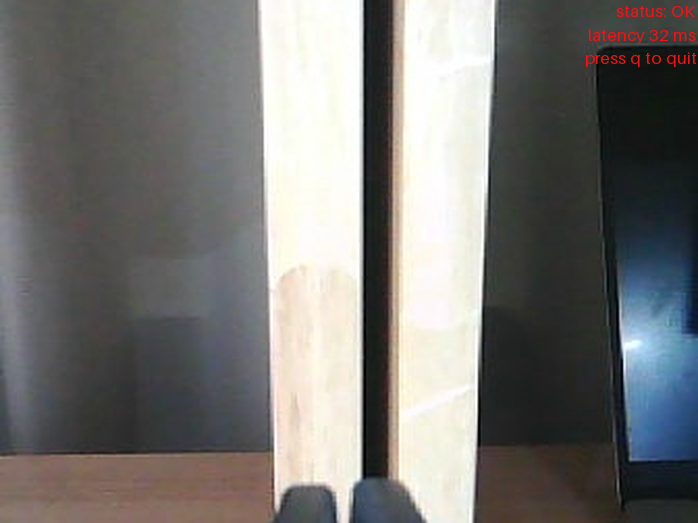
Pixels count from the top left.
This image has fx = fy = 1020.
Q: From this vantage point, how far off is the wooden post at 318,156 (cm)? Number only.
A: 17.2
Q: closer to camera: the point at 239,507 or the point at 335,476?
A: point at 335,476
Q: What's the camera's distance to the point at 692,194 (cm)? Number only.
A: 45.6
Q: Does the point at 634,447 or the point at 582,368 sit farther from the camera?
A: point at 582,368
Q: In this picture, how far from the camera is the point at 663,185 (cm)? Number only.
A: 45.6
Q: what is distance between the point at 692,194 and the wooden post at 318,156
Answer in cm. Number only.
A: 32.5
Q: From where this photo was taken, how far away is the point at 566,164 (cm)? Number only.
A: 54.0
